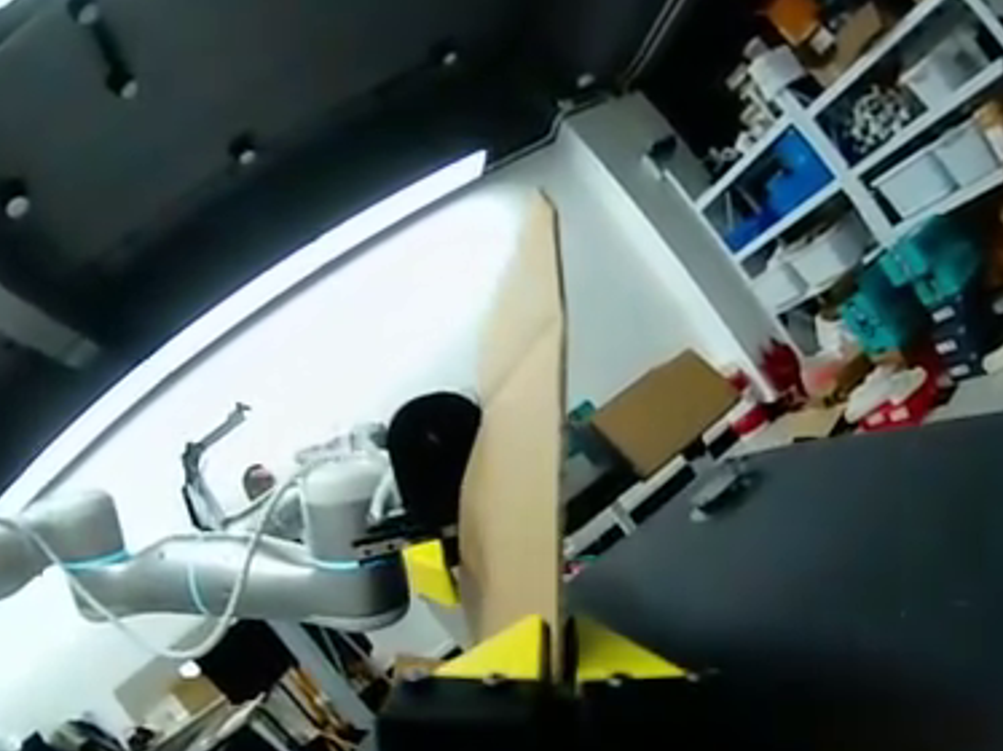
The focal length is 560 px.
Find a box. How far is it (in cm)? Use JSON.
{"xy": [679, 398], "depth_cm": 141.6}
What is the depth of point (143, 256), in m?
2.860
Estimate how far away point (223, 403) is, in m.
3.005
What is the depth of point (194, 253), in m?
2.971
